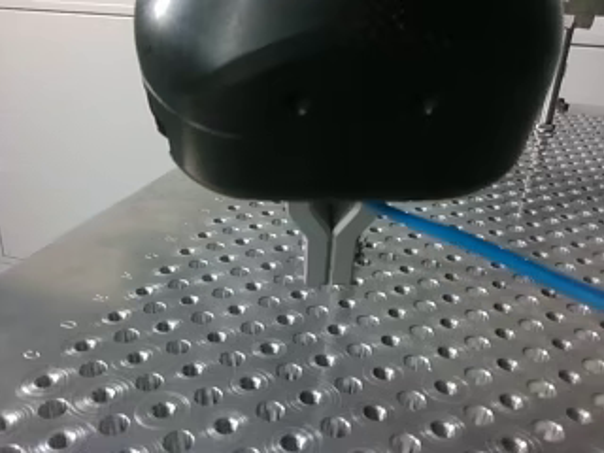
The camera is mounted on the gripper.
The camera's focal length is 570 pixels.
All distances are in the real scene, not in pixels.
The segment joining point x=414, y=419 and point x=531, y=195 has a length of 0.24 m.
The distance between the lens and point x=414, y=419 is 0.17 m.
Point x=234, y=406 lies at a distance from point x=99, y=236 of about 0.14 m.
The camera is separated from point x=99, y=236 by 0.28 m.
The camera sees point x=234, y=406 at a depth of 0.17 m.
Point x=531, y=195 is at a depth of 0.37 m.
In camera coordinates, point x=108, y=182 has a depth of 1.42 m.
